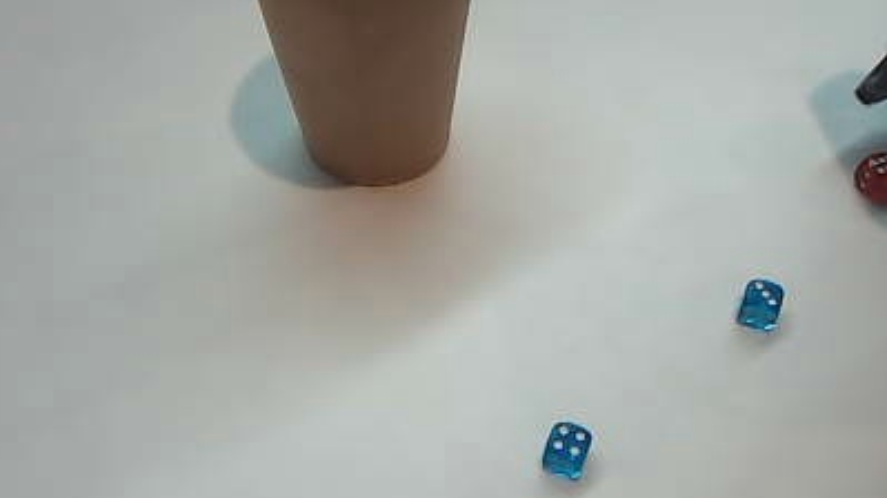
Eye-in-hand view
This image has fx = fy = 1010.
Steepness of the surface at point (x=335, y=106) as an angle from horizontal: 82 deg
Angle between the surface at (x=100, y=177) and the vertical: 90 deg
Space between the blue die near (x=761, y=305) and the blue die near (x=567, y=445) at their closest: 6.8 cm
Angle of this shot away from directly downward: 39 deg
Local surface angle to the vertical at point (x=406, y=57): 7 deg
